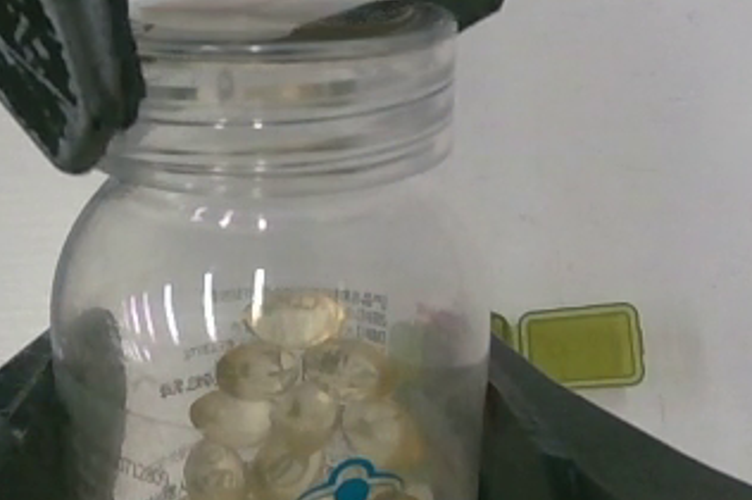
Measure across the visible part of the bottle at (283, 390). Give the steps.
True span: about 4.6 cm
Edges: (60, 390), (484, 390)
Apparent span = 484 - 60 = 424 px
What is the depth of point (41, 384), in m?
0.107
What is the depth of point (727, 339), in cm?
33.9
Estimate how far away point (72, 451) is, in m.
0.106
